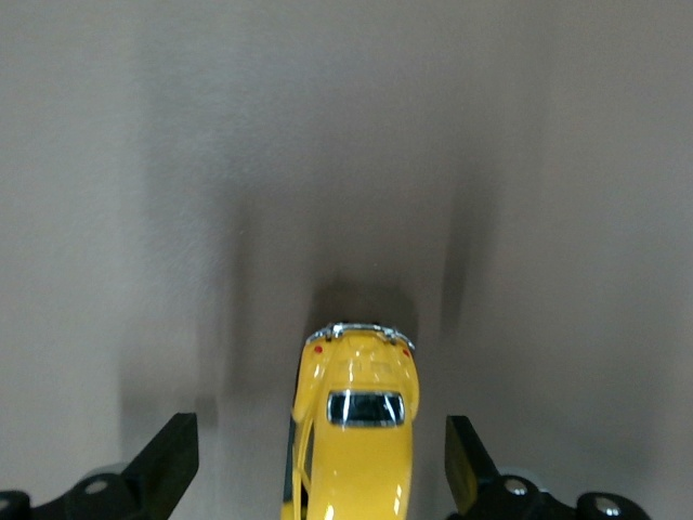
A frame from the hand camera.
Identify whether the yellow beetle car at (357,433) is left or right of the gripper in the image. Right.
